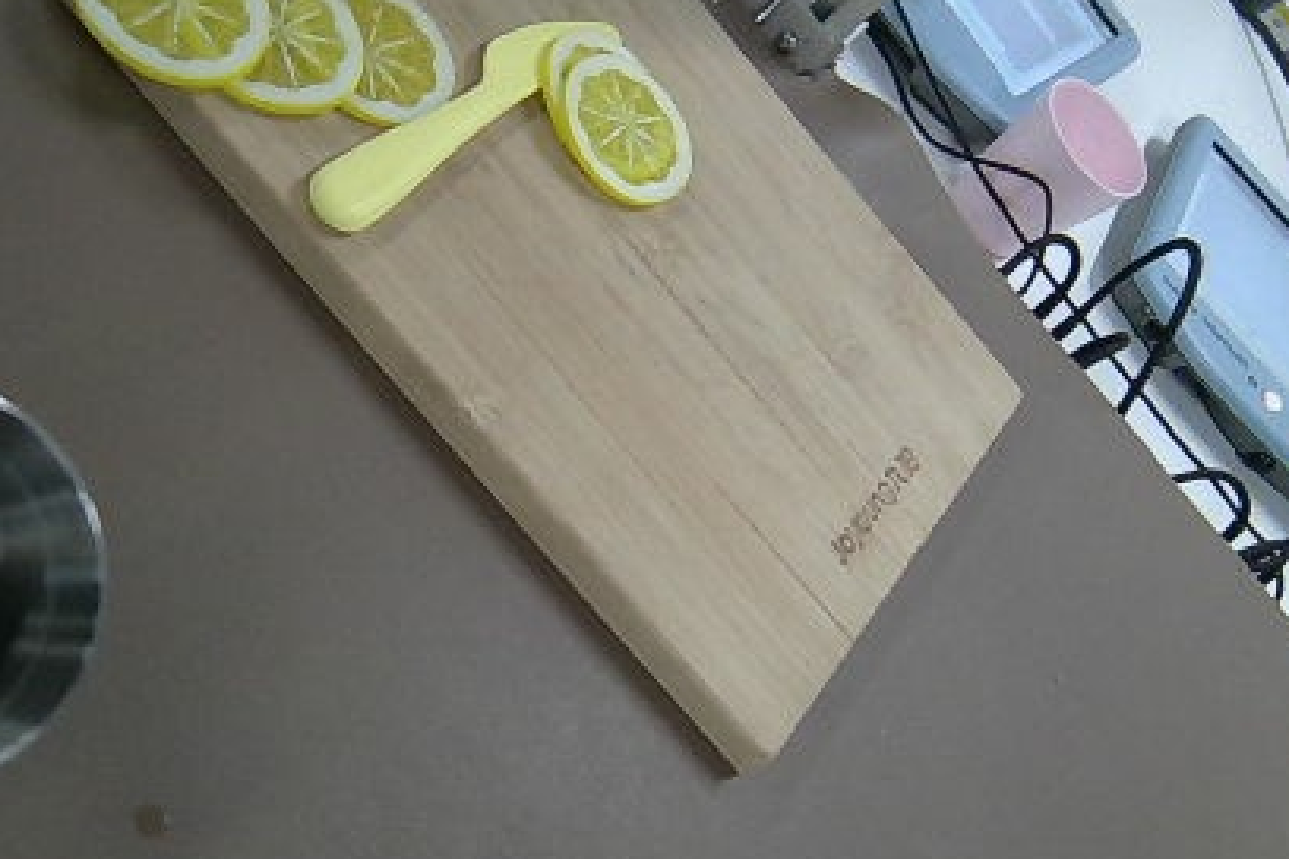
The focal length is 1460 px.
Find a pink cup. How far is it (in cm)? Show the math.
Position in the image: (1072, 137)
Opposite edges: (1012, 124), (1080, 219)
Span in pixels = sqrt((1080 - 1012)^2 + (219 - 124)^2) = 117 px
Real span: about 6.5 cm
Depth = focal length * real span / span in pixels = 1460 * 6.5 / 117 = 81.1 cm
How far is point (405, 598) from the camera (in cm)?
43.0
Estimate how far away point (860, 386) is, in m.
0.549
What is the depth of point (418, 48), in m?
0.482
